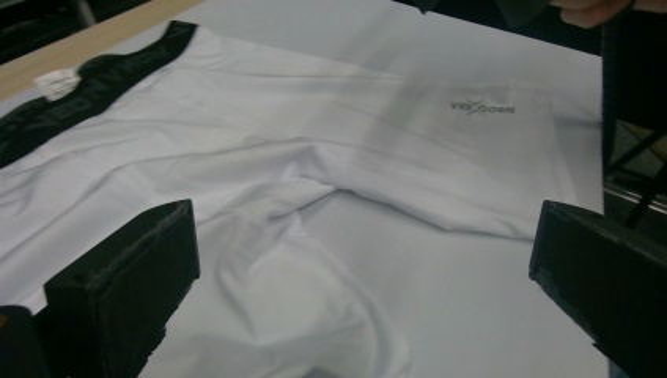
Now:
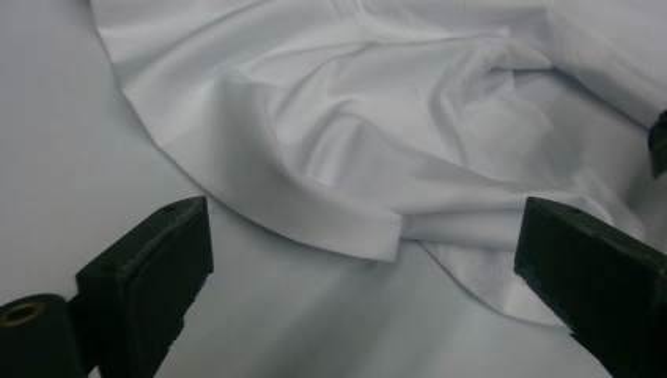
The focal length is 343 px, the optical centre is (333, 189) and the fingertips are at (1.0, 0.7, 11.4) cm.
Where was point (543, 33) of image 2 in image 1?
[319, 165]
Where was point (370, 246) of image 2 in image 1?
out of view
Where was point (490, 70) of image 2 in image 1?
[269, 220]
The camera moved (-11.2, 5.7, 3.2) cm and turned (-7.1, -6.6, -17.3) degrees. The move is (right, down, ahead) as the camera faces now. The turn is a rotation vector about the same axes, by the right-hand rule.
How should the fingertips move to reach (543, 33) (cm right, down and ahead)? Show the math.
Same point in image 1: (319, 165)
Lens distortion: small
Without the rotation = (319, 165) rotated by (7.1, 6.6, 17.3) degrees = (373, 125)
Shift in x = 373 - 543 = -170 px
Pixels from centre = 373 - 333 = 40 px
Depth = (focal length * move right - pixels from centre * move ahead) / shift = (343 * (-11.2) - 40 * 3.2) / (-170) = (-3841.6 - 128) / (-170) = -3969.6 / (-170) = 23.4 cm
Right of the camera ≈ 14.5 cm
Down from the camera ≈ -10.7 cm
Offset = (right, down, depth) - fingertips = (14.5, -10.7, 23.4) - (1.0, 0.7, 11.4) = (13.5, -11.4, 12.0) cm
Is that point where the fingertips would close? no
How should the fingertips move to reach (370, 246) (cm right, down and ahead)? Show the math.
Same point in image 1: out of view, so can't triangulate
Depth by eye ≈ 14.3 cm
Right of the camera = (x - centre x) * depth / focal length = (370 - 333) * 14.3 / 343 = 1.5 cm
Down from the camera = (y - centre y) * depth / focal length = (246 - 189) * 14.3 / 343 = 2.4 cm
Offset = (right, down, depth) - fingertips = (1.5, 2.4, 14.3) - (1.0, 0.7, 11.4) = (0.5, 1.7, 2.9) cm
Is that point where the fingertips would close? no
